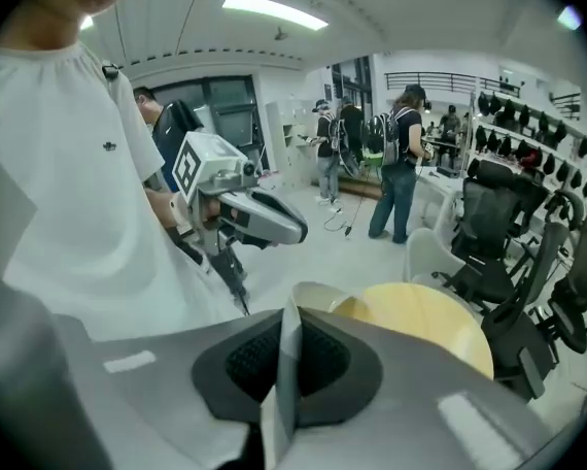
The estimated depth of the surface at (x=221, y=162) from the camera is 0.176 meters.
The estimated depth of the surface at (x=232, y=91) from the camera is 2.252 meters.
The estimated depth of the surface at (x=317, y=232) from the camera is 2.110 meters.
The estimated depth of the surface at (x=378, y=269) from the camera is 1.504 meters.
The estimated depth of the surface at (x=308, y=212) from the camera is 2.530 meters.
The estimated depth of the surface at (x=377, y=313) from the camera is 0.453 meters.
